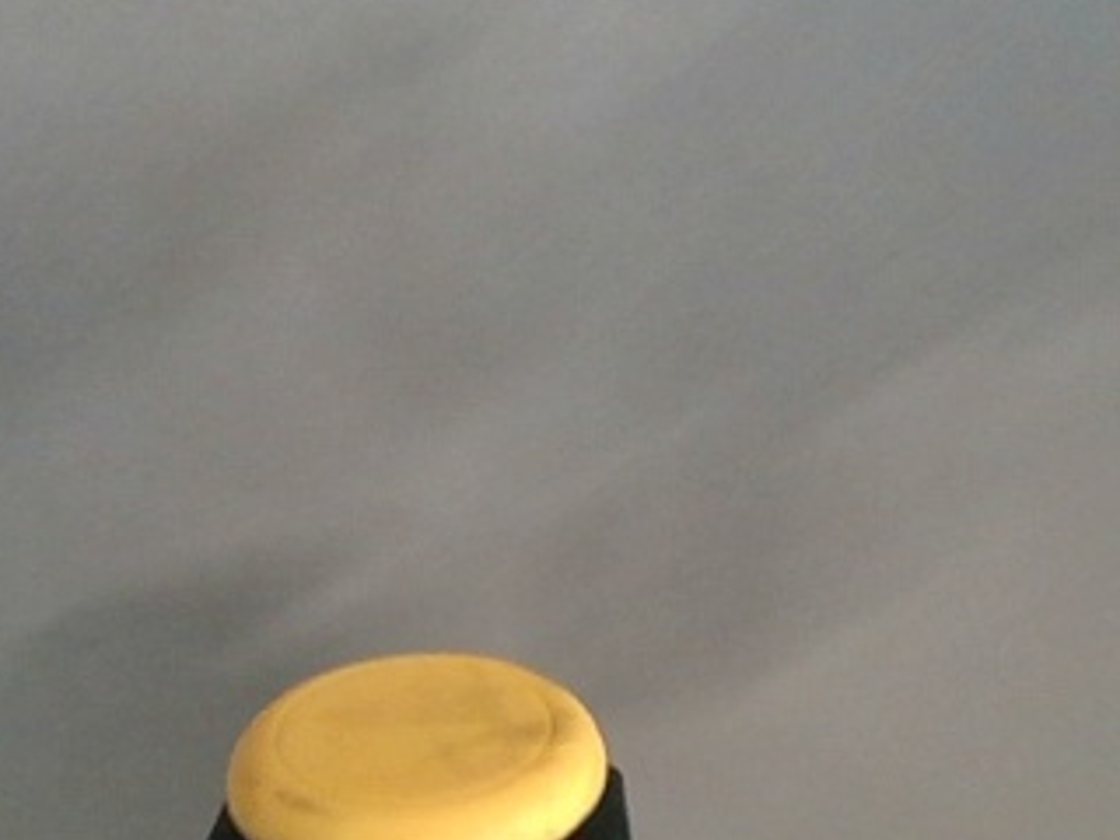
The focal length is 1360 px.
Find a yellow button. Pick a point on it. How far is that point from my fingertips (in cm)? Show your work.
Where the fingertips would meet: pixel (426, 838), depth ≈ 16.4 cm
Yellow button: pixel (404, 778), depth ≈ 13.6 cm
Ahead = object depth - fingertip depth = 13.6 - 16.4 = -2.8 cm
Right of the fingertips ≈ 0.0 cm
Down from the fingertips ≈ -1.6 cm
Total distance = √(ahead² + right² + down²) = √((-2.8)² + 0.0² + (-1.6)²) = 3.2 cm
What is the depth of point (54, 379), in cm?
20.7
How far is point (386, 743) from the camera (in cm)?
14.1
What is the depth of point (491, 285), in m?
0.215
